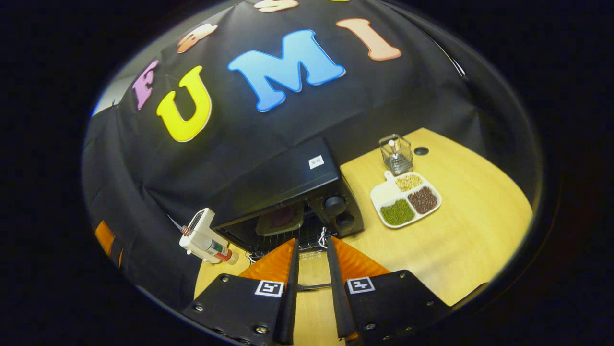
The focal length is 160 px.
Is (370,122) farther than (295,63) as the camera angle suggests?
Yes

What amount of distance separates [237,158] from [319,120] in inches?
13.69

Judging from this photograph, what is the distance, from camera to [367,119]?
0.484 meters

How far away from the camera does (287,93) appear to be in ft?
1.398

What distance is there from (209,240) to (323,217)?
38.8cm

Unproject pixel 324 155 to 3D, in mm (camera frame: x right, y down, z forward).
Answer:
(37, -55, 350)

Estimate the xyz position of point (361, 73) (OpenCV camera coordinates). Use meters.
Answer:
(0.180, -0.386, 0.379)

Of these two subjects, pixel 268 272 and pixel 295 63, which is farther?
pixel 295 63

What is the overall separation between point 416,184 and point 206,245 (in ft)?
2.171

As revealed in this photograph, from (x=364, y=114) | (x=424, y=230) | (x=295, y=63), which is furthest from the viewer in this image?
(x=364, y=114)

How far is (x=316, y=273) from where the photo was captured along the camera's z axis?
0.287 metres

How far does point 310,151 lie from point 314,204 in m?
0.194

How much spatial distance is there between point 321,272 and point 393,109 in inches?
24.53

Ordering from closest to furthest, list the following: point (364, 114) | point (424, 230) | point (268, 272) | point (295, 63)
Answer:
1. point (268, 272)
2. point (424, 230)
3. point (295, 63)
4. point (364, 114)

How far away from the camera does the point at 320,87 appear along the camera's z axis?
0.415 meters

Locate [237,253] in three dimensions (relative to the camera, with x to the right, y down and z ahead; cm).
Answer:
(-25.8, 32.0, 45.0)

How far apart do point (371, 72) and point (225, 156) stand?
650 mm

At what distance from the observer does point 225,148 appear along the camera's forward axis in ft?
1.727

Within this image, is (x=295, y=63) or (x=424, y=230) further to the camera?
(x=295, y=63)

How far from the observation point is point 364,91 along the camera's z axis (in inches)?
16.45

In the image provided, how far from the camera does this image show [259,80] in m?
0.385

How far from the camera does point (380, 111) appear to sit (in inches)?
18.19

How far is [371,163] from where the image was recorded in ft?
1.797
